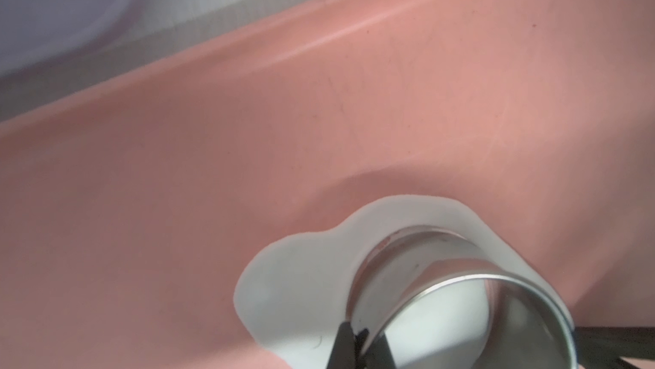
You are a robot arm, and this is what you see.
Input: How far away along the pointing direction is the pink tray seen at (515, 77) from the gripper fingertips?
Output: 5.6 cm
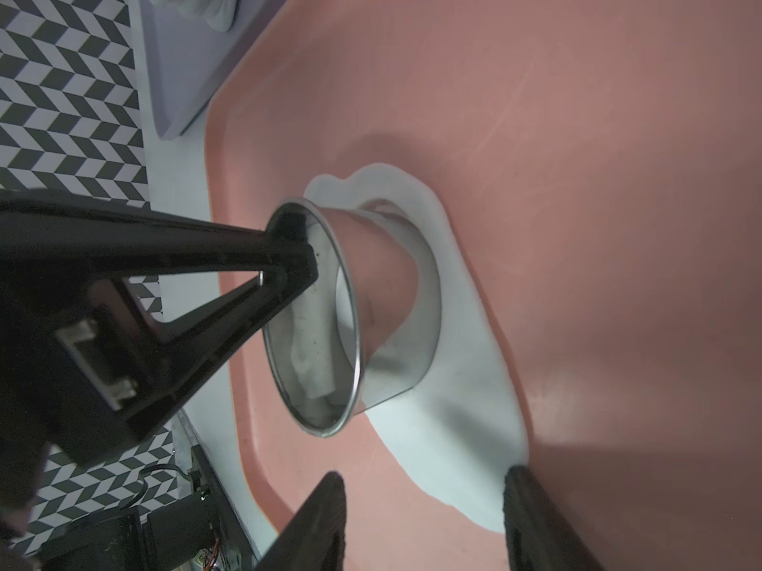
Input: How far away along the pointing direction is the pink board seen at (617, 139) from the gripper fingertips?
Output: 1.2 cm
